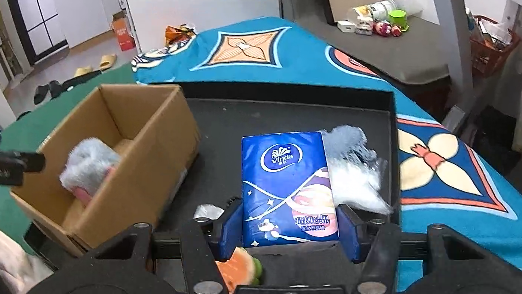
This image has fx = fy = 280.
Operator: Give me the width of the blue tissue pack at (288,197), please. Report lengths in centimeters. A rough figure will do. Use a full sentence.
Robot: For the blue tissue pack at (288,197), the width is 4 centimeters.
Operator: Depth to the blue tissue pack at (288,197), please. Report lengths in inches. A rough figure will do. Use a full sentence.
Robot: In camera coordinates, the blue tissue pack at (288,197) has a depth of 5 inches.
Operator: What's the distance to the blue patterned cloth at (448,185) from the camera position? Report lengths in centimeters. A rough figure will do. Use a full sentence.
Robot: The distance from the camera to the blue patterned cloth at (448,185) is 28 centimeters.
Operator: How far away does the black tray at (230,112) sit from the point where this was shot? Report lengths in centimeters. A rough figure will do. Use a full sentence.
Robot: In this image, the depth of the black tray at (230,112) is roughly 40 centimeters.
